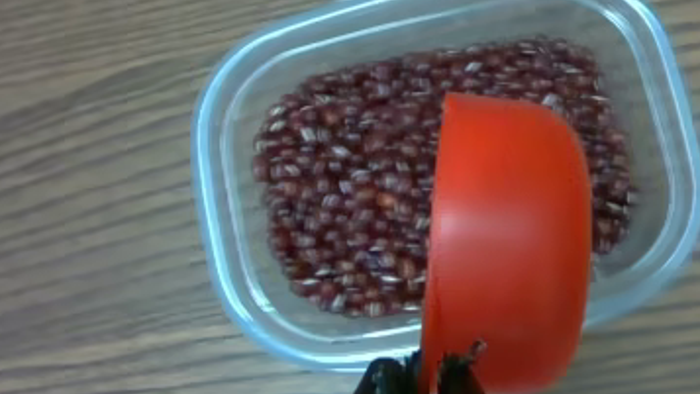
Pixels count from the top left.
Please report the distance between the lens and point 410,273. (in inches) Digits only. 8.6
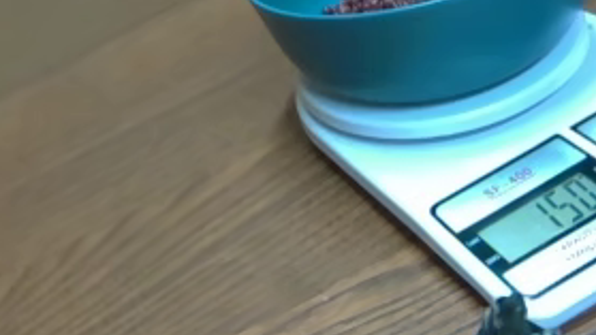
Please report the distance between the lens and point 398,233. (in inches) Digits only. 13.0
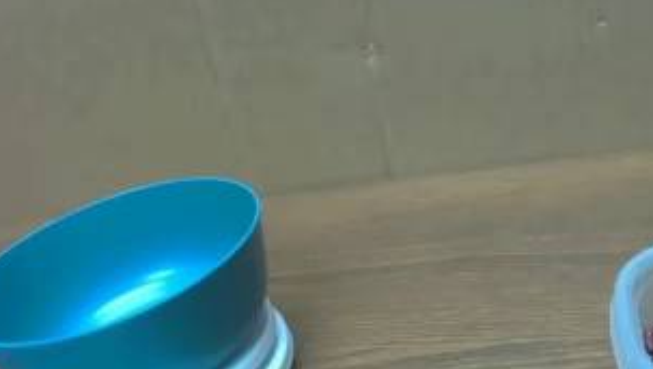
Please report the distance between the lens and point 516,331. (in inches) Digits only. 15.6
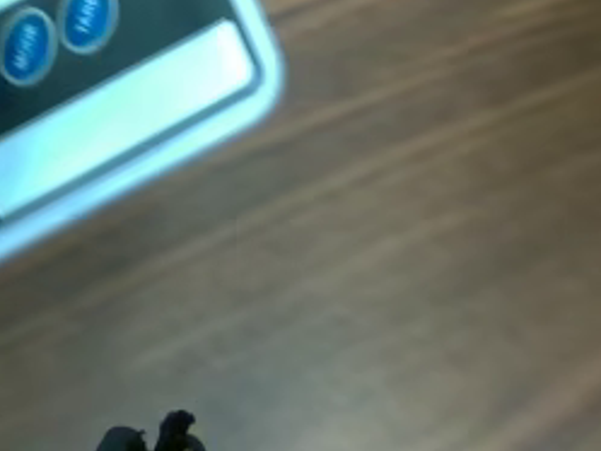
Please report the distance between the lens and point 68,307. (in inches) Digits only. 7.2
